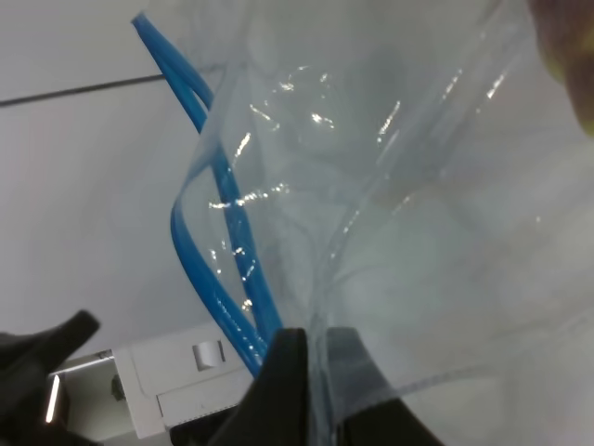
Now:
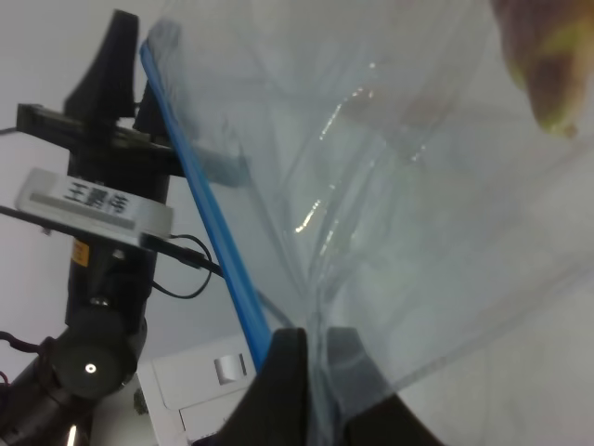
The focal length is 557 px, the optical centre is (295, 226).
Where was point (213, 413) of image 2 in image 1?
[191, 399]
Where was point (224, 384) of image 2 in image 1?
[202, 370]
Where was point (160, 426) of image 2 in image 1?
[137, 411]
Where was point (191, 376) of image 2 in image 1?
[169, 362]
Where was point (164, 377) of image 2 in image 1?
[142, 363]
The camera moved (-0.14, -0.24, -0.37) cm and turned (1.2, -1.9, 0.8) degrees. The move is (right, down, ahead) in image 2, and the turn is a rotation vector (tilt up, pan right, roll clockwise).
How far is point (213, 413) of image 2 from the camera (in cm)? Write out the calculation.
In image 1: (191, 399)
Lens distortion: small
With the camera's turn undone = (191, 399) rotated by (-1.2, 1.9, -0.8) degrees = (212, 412)
Shift in x = 212 - 213 = -1 px, too small to triangulate
Depth by eye ≈ 143.6 cm
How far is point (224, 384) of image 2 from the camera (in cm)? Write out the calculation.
In image 1: (202, 370)
Lens distortion: small
With the camera's turn undone = (202, 370) rotated by (-1.2, 1.9, -0.8) degrees = (223, 383)
Shift in x = 223 - 224 = -1 px, too small to triangulate
Depth by eye ≈ 139.4 cm
